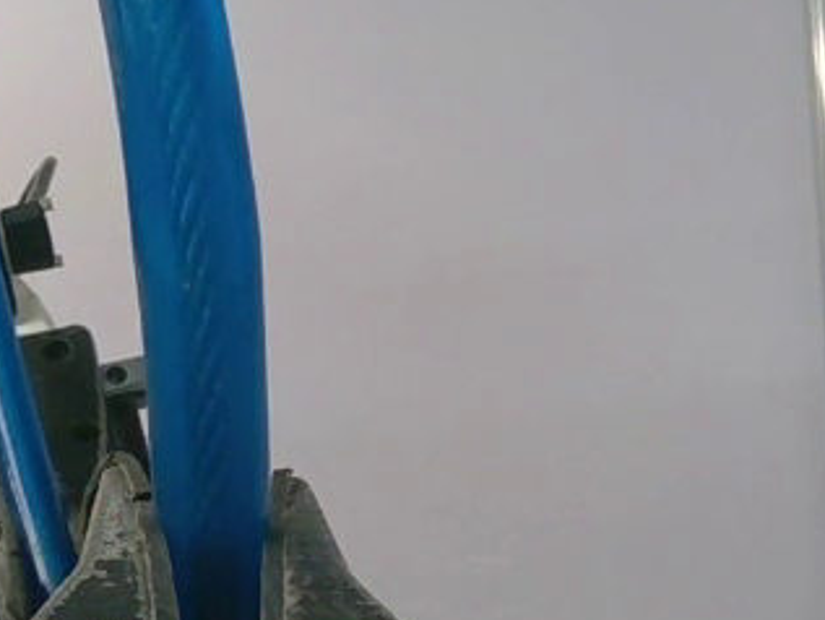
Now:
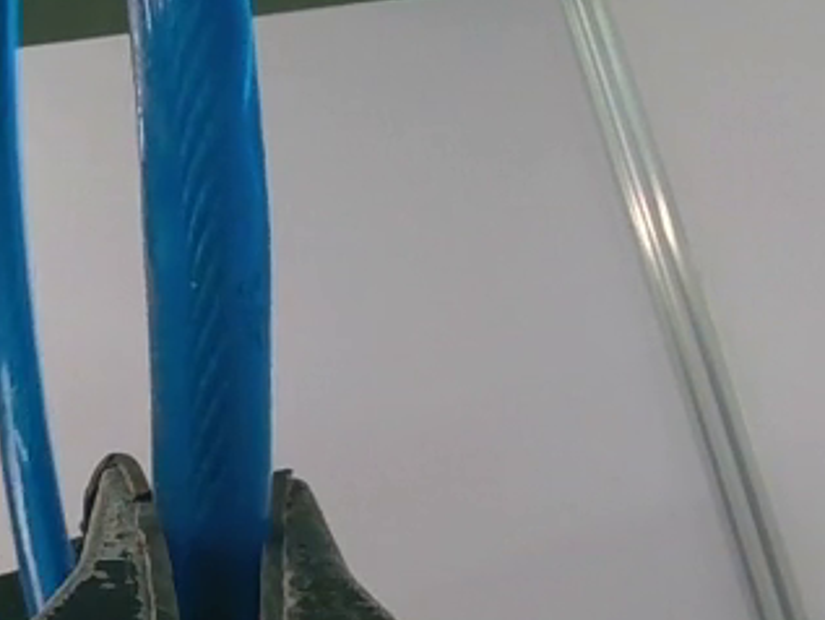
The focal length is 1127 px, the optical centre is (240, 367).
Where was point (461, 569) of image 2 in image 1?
[558, 402]
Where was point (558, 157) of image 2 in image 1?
out of view
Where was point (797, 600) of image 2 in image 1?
out of view
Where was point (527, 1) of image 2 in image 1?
out of view
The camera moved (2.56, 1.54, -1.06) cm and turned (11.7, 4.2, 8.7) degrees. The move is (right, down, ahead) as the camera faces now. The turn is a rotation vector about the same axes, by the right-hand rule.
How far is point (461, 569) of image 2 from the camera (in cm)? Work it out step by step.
Match in image 1: (558, 402)
Lens distortion: small
Without the rotation = (558, 402) rotated by (-11.7, -4.2, -8.7) degrees = (496, 590)
Disparity in x = 496 - 461 = 35 px
Pixels from centre = 496 - 240 = 256 px
Depth = (focal length · move right - pixels from centre · move ahead) / disparity = (1127 · 2.56 - 256 · (-1.06)) / 35 = (2885.12 - (-271.36)) / 35 = 3156.48 / 35 = 90.2 cm
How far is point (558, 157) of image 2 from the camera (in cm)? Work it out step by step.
Match in image 1: out of view, so can't triangulate
Depth ≈ 98.9 cm
